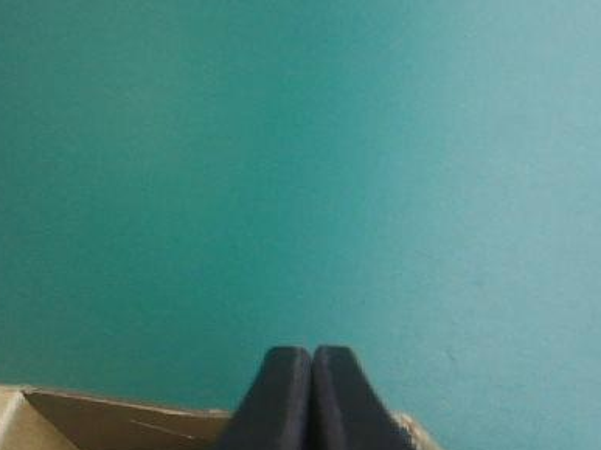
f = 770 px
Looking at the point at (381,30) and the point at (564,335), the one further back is the point at (381,30).
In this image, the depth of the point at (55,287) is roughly 41.9 centimetres.
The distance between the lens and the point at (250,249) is 40.0 centimetres.
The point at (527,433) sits 34.1 centimetres from the camera.
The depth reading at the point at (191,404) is 38.0 centimetres.
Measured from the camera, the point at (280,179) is 41.0 centimetres away.
